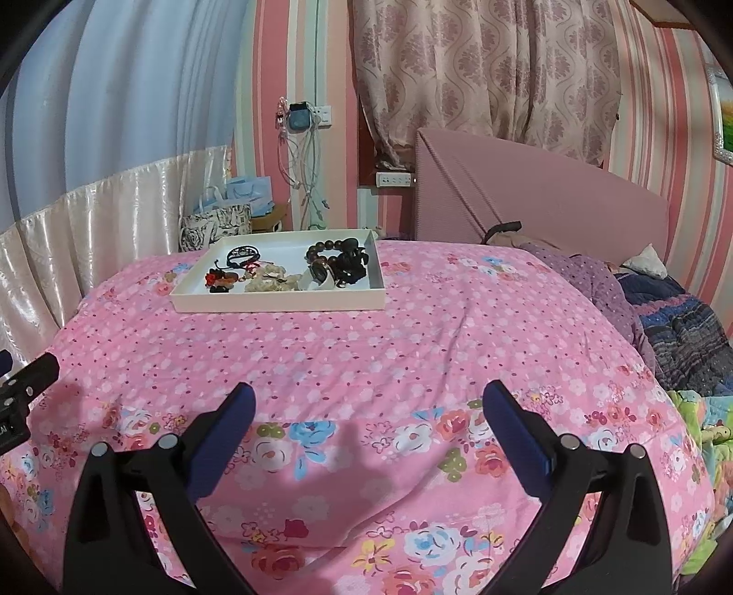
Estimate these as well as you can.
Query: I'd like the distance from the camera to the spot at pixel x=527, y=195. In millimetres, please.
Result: Around 1043 mm.
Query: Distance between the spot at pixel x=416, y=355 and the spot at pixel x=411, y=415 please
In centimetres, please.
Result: Around 8.4 cm.
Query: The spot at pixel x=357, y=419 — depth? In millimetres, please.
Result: Around 241 mm.
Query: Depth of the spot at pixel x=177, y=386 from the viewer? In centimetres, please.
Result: Around 25.6 cm.
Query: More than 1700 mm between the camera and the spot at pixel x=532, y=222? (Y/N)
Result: N.
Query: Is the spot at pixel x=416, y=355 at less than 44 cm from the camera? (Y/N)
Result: Y.
